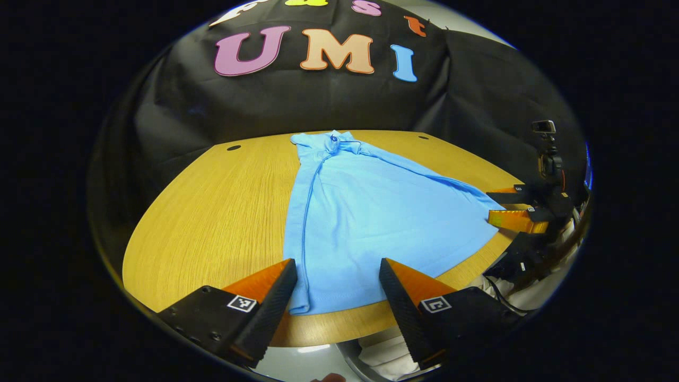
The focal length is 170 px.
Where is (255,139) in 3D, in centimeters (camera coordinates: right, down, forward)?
(-34.3, -25.7, 60.2)

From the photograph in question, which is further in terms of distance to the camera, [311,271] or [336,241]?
[336,241]

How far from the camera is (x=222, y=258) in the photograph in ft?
0.503

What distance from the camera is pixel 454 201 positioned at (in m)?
0.248

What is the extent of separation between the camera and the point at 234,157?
43.1cm

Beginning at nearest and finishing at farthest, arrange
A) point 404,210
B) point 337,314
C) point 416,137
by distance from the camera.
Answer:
point 337,314 → point 404,210 → point 416,137

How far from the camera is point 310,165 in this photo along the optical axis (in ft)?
1.169

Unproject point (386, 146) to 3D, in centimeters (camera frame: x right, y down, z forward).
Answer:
(15.4, -17.9, 51.7)

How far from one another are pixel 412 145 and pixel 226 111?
74.2 cm

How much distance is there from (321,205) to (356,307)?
161 mm

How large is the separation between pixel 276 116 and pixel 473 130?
951 mm

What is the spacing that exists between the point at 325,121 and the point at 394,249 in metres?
0.659

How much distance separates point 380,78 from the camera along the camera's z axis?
586 millimetres

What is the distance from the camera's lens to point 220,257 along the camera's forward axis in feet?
0.508

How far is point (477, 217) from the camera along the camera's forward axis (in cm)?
20.9

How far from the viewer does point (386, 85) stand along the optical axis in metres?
0.611

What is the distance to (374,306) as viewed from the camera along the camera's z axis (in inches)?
4.73

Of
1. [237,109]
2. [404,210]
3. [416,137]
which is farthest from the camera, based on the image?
[416,137]

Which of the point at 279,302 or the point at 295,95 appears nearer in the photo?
the point at 279,302

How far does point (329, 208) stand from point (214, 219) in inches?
7.19

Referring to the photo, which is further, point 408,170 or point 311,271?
point 408,170

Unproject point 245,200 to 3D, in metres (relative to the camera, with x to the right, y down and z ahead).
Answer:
(-0.159, 0.012, 0.255)

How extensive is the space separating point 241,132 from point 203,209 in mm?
513
